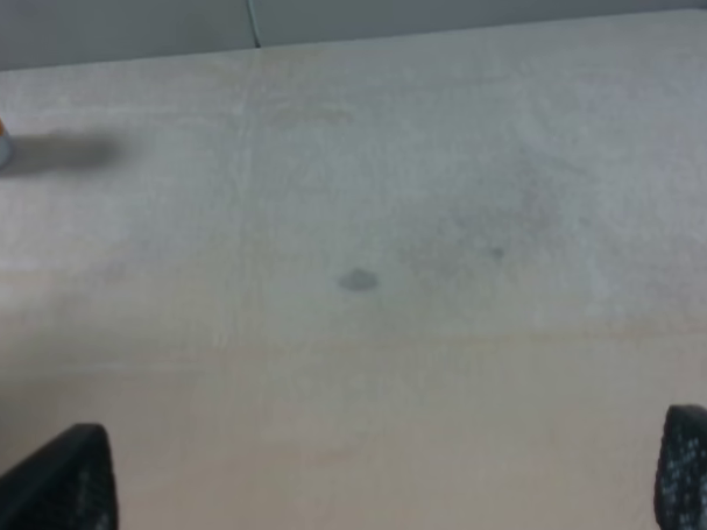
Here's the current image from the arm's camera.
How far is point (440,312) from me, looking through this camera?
About 46 centimeters from the camera.
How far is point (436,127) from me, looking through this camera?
About 60 centimeters from the camera.
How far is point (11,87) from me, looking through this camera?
About 67 centimeters from the camera.
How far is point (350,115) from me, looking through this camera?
About 62 centimeters from the camera.
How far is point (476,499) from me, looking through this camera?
About 38 centimeters from the camera.
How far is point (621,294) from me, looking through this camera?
About 47 centimeters from the camera.
